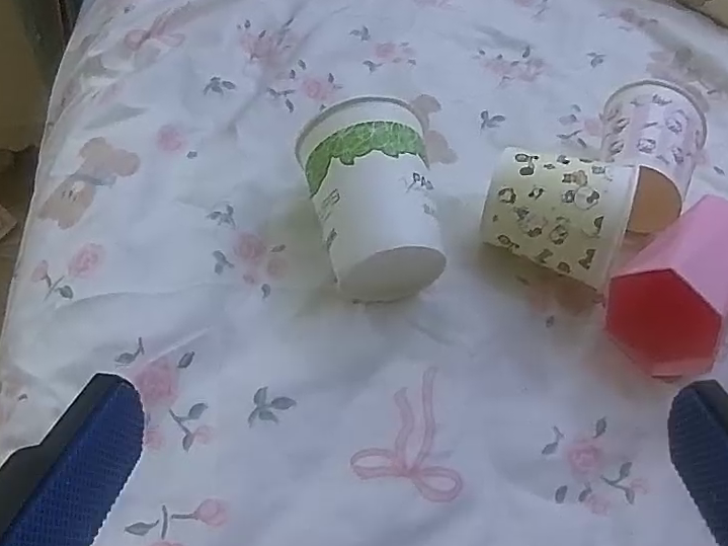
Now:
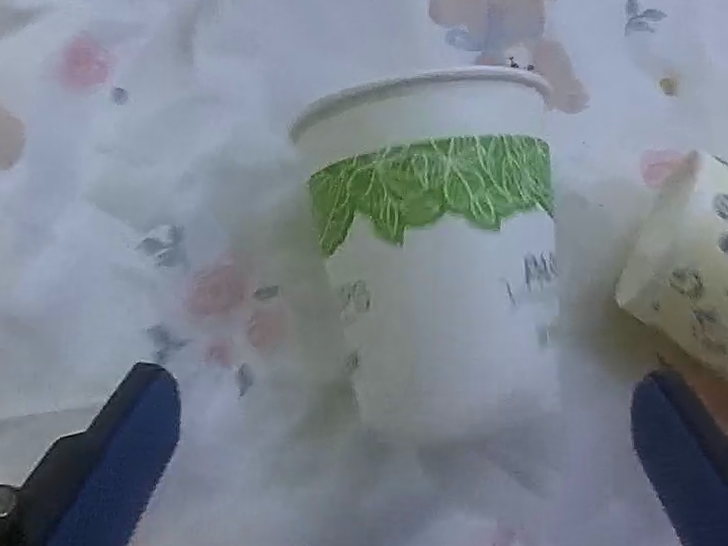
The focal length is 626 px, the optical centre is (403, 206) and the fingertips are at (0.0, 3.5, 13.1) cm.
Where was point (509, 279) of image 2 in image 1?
[405, 179]
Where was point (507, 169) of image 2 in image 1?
[400, 136]
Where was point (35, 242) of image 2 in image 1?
[141, 215]
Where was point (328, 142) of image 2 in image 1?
[314, 138]
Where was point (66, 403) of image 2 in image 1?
[157, 290]
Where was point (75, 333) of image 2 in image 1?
[166, 255]
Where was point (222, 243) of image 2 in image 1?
[253, 225]
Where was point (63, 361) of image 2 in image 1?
[158, 267]
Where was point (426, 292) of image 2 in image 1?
[366, 185]
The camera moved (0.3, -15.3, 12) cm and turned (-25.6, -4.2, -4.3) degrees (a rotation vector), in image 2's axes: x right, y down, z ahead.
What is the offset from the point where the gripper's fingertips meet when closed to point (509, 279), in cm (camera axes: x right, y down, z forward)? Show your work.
Same point in image 1: (405, 179)
Lens distortion: small
Corrected for the turn = (405, 179) rotated by (25.6, 4.2, 4.3) degrees = (469, -126)
Disparity in y = -126 - 279 = -405 px
Pixels from centre = -126 - 206 = -332 px
Depth = (focal length * move down - pixels from centre * move ahead) / disparity = (626 * (-15.3) - (-332) * 12) / (-405) = (-9577.8 - (-3984)) / (-405) = -5593.8 / (-405) = 13.8 cm
Right of the camera = (x - centre x) * depth / focal length = (509 - 403) * 13.8 / 626 = 2.3 cm
Down from the camera = (y - centre y) * depth / focal length = (279 - 206) * 13.8 / 626 = 1.6 cm
From the fingertips = (right, down, depth) - fingertips = (2.3, 1.6, 13.8) - (0.0, 3.5, 13.1) = (2.3, -1.9, 0.7) cm
If I closed now, would that point be between the fingertips? maybe
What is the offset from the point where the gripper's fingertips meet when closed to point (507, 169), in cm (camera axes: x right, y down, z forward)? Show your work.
Same point in image 1: (400, 136)
Lens distortion: small
Corrected for the turn = (400, 136) rotated by (25.6, 4.2, 4.3) degrees = (468, -184)
Disparity in y = -184 - 169 = -353 px
Pixels from centre = -184 - 206 = -390 px
Depth = (focal length * move down - pixels from centre * move ahead) / disparity = (626 * (-15.3) - (-390) * 12) / (-353) = (-9577.8 - (-4680)) / (-353) = -4897.8 / (-353) = 13.9 cm
Right of the camera = (x - centre x) * depth / focal length = (507 - 403) * 13.9 / 626 = 2.3 cm
Down from the camera = (y - centre y) * depth / focal length = (169 - 206) * 13.9 / 626 = -0.8 cm
From the fingertips = (right, down, depth) - fingertips = (2.3, -0.8, 13.9) - (0.0, 3.5, 13.1) = (2.3, -4.3, 0.8) cm
If I closed now, would that point be between the fingertips? no
